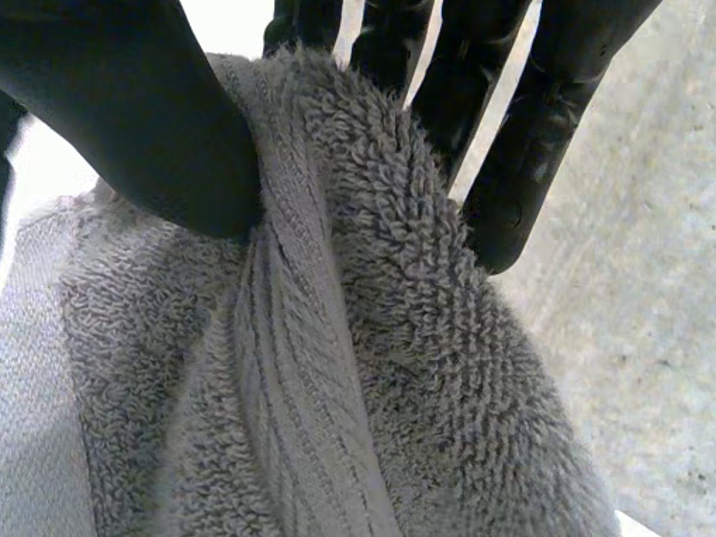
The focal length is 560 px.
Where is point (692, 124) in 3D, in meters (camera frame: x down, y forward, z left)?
(-0.156, 0.618, -0.360)

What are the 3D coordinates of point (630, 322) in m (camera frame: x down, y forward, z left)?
(0.060, 0.638, -0.302)

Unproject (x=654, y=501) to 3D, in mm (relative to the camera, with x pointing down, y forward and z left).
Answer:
(249, 617, -316)

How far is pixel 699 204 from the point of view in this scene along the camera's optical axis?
24.07 inches

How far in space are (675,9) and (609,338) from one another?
373mm

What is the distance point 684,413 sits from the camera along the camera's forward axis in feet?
1.996

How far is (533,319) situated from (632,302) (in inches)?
4.26

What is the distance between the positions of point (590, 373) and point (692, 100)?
319 millimetres

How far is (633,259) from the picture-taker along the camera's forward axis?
64.0 cm

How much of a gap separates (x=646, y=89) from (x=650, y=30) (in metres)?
0.068

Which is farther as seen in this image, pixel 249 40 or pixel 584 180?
pixel 249 40

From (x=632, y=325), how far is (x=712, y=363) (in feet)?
0.266

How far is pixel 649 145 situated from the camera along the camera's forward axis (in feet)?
2.091

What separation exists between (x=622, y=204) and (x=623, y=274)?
8.0 cm

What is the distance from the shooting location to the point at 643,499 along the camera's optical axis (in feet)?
2.041

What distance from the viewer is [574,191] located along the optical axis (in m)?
0.675

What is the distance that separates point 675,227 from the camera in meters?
0.621

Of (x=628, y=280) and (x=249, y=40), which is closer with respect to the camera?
(x=628, y=280)

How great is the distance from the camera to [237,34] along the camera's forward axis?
0.907 meters

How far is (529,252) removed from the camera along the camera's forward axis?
0.698m
